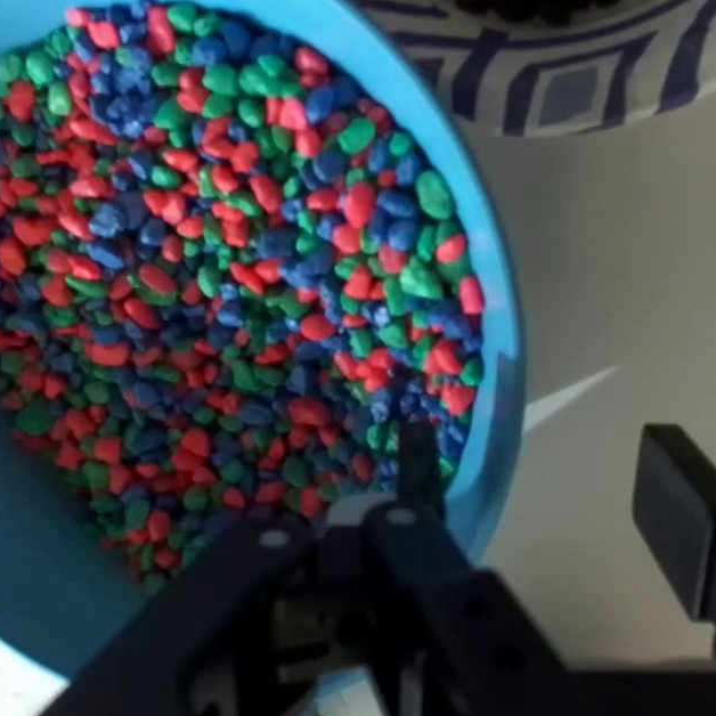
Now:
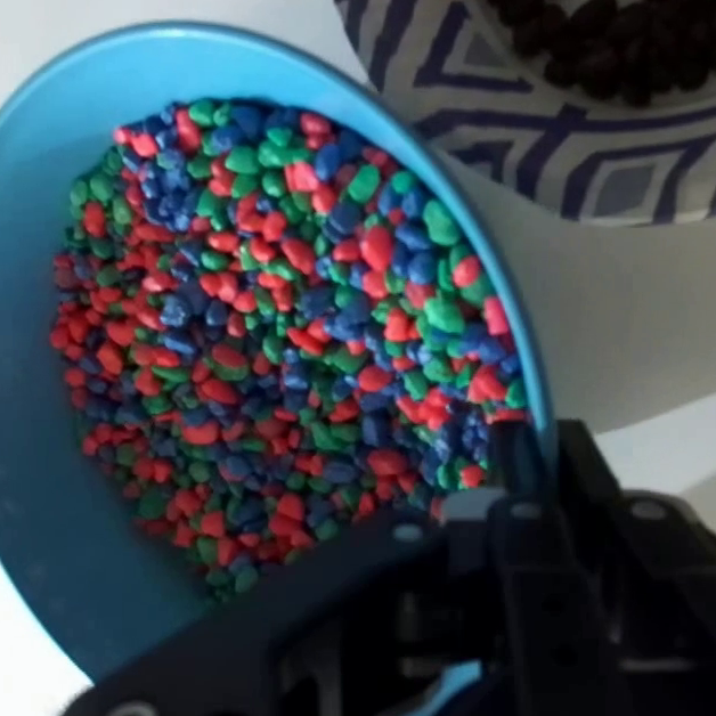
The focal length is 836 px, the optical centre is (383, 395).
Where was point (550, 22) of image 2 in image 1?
out of view
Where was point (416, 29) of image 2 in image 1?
out of view
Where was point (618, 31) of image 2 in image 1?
out of view
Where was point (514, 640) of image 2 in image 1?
on the gripper
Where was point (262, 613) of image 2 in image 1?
on the gripper
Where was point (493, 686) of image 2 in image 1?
on the gripper
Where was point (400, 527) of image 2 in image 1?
on the gripper
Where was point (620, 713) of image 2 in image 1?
on the gripper
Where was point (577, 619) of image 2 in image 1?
on the gripper
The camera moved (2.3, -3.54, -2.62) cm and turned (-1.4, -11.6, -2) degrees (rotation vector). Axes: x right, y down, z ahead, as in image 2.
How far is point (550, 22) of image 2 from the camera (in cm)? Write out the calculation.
Same point in image 1: out of view, so can't triangulate
Depth by eye ≈ 20.5 cm
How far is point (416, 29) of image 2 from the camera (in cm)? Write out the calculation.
Same point in image 1: out of view, so can't triangulate
Depth by eye ≈ 21.0 cm
